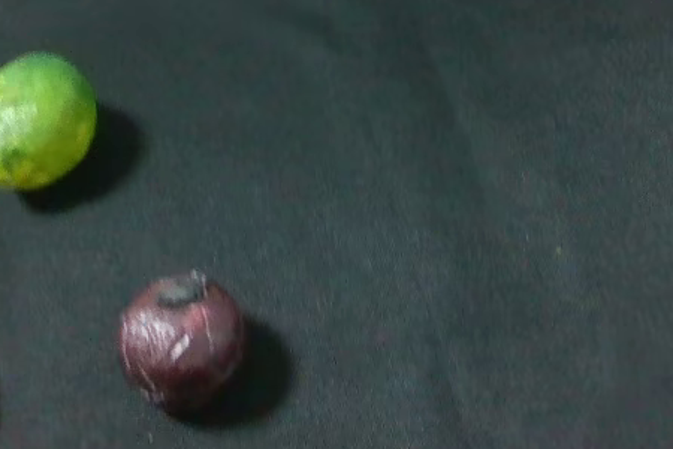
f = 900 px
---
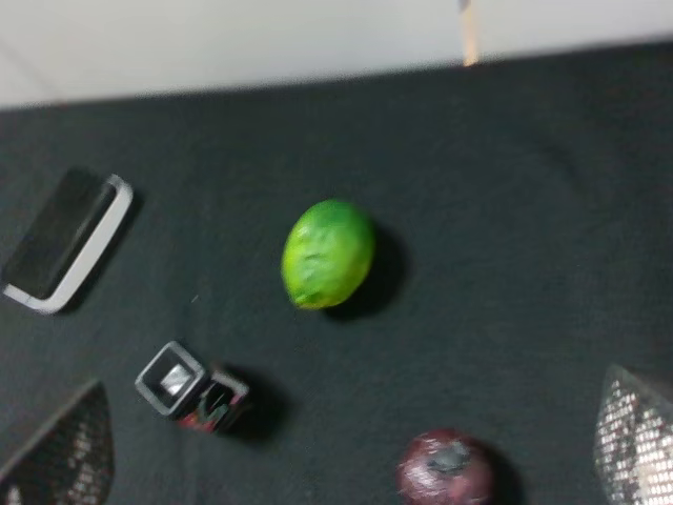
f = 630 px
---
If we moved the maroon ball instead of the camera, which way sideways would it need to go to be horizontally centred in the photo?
left
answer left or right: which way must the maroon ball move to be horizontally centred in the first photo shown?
right
